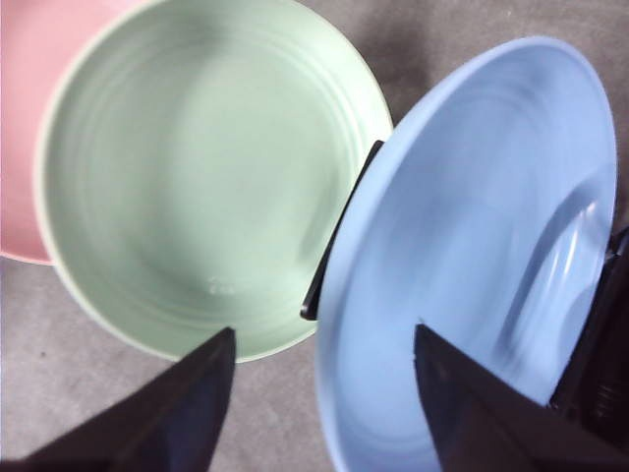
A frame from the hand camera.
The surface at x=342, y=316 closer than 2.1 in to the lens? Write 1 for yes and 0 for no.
0
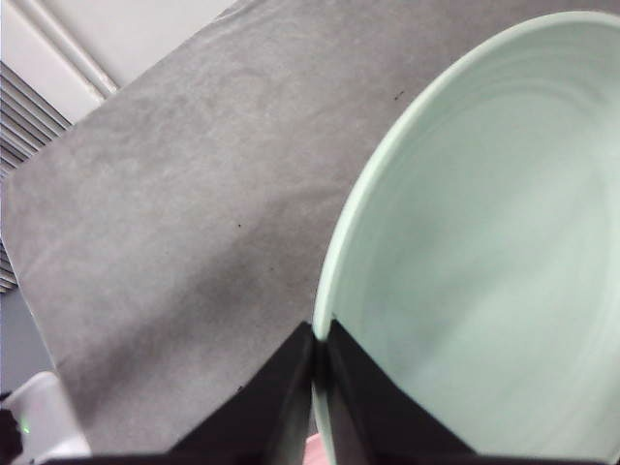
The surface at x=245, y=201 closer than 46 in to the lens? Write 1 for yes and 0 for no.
1
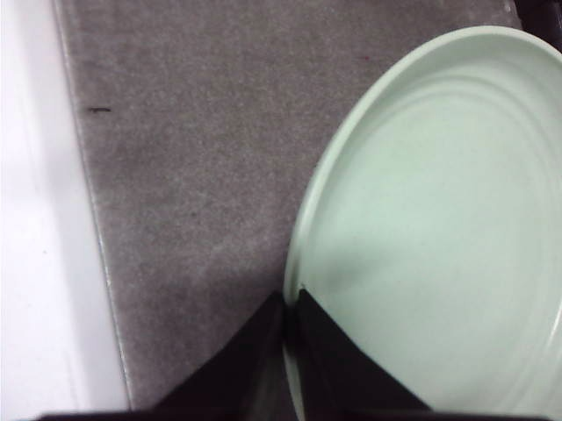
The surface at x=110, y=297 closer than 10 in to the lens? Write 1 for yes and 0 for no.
1
